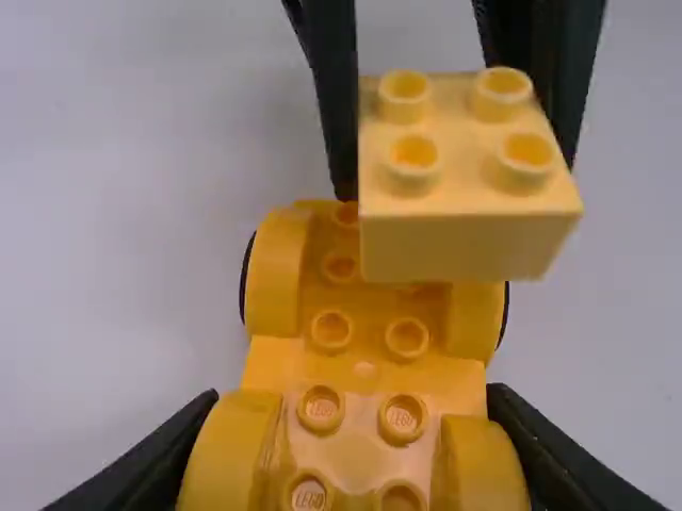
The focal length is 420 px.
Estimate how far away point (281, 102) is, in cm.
17.3
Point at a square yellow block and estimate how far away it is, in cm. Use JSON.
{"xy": [464, 176], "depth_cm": 6.3}
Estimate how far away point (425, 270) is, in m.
0.068
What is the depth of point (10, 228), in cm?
13.2
